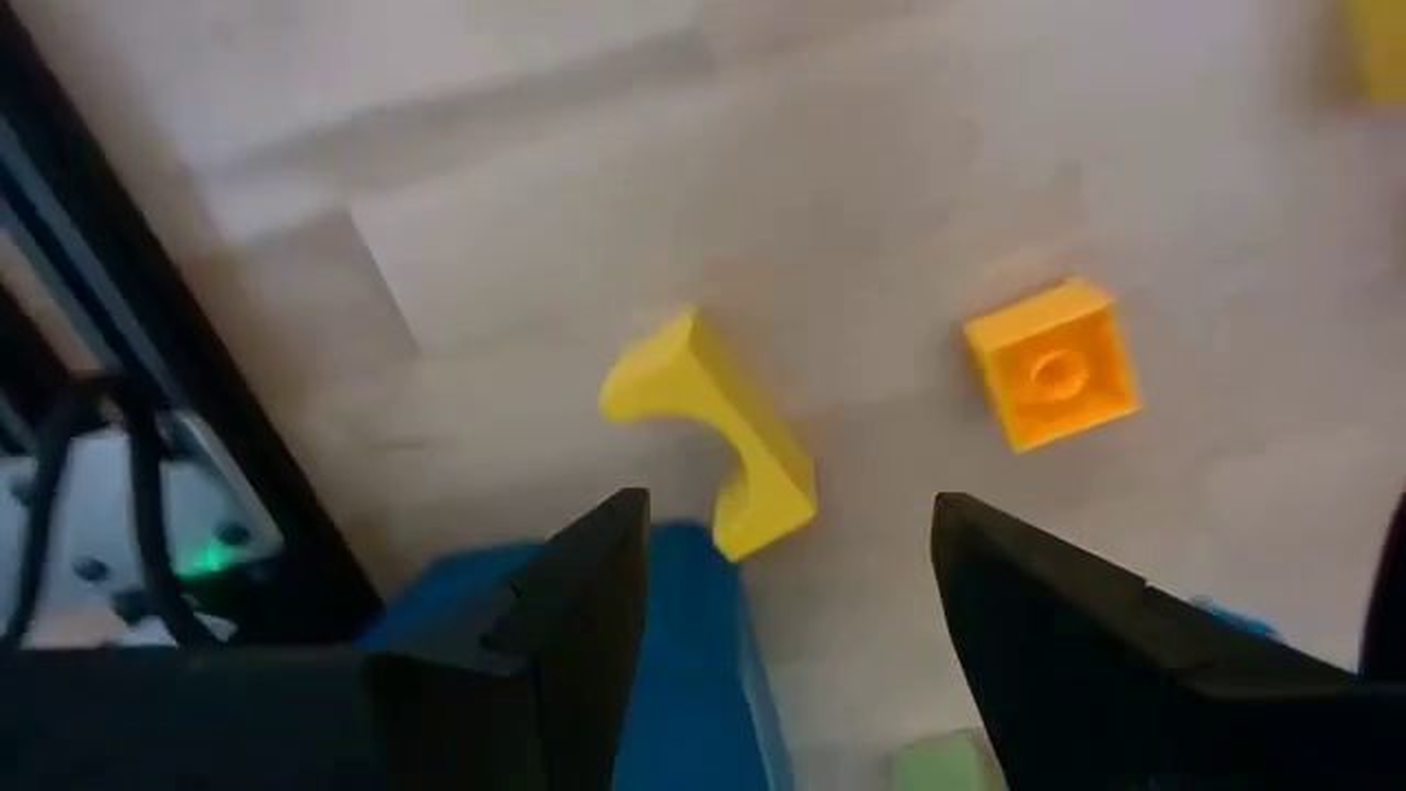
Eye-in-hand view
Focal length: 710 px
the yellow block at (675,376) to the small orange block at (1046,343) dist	4 inches
